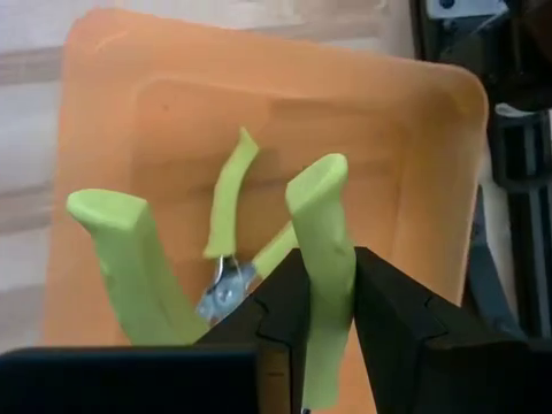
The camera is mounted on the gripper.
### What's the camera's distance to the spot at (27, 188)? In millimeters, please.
220 millimeters.

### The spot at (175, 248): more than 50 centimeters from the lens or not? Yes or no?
No.

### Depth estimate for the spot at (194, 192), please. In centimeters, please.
22.0 centimeters.

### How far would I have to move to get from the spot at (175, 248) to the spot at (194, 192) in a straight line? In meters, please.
0.035 meters.

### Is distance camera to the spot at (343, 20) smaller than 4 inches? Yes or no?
No.

